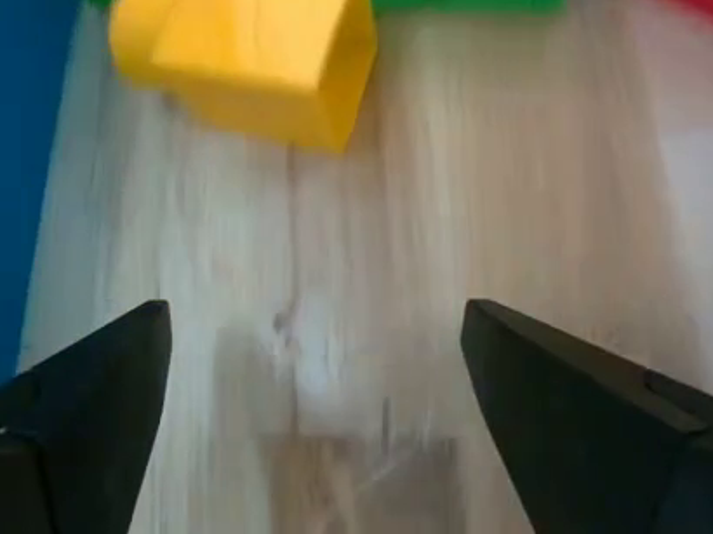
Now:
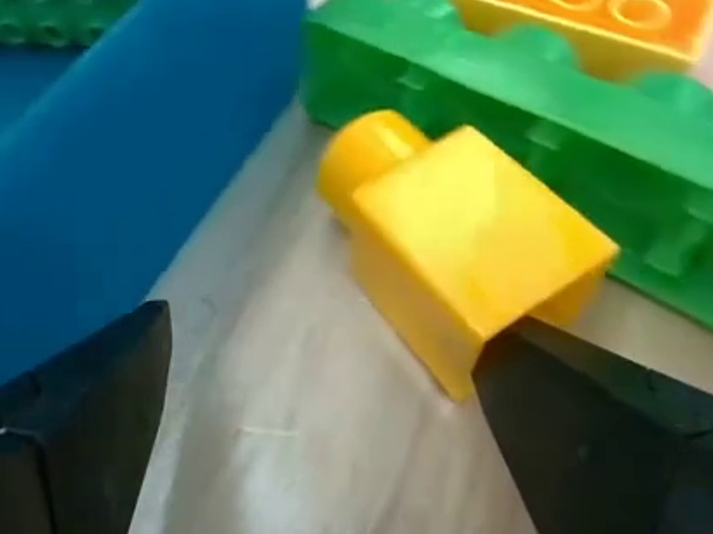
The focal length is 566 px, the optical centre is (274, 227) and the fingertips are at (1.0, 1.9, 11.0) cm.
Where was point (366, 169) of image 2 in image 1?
[150, 32]
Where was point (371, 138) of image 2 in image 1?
out of view
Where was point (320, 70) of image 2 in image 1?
out of view
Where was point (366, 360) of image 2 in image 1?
[233, 176]
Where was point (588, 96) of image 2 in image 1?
out of view
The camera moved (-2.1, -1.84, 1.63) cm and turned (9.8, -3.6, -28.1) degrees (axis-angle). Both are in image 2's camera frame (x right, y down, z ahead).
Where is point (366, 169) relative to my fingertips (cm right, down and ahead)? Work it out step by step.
In image 1: (150, 32)
Lens distortion: small
Corrected for the turn = (150, 32) rotated by (-9.8, 3.6, 28.1) degrees = (268, 108)
Disparity in x = 268 - 366 = -98 px
Pixels from centre = 268 - 274 = -6 px
Depth = (focal length * move right - pixels from centre * move ahead) / disparity = (566 * (-2.1) - (-6) * 1.63) / (-98) = (-1188.6 - (-9.78)) / (-98) = -1178.82 / (-98) = 12.0 cm
Right of the camera = (x - centre x) * depth / focal length = (366 - 274) * 12.0 / 566 = 2.0 cm
Down from the camera = (y - centre y) * depth / focal length = (169 - 227) * 12.0 / 566 = -1.2 cm
Offset = (right, down, depth) - fingertips = (2.0, -1.2, 12.0) - (1.0, 1.9, 11.0) = (1.0, -3.1, 1.0) cm
Between the fingers? no
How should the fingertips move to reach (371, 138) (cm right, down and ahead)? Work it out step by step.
In image 1: out of view, so can't triangulate
Estimated depth ~ 12.0 cm
Right of the camera = (x - centre x) * depth / focal length = (371 - 274) * 12.0 / 566 = 2.1 cm
Down from the camera = (y - centre y) * depth / focal length = (138 - 227) * 12.0 / 566 = -1.9 cm
Offset = (right, down, depth) - fingertips = (2.1, -1.9, 12.0) - (1.0, 1.9, 11.0) = (1.1, -3.8, 1.0) cm
Between the fingers? no
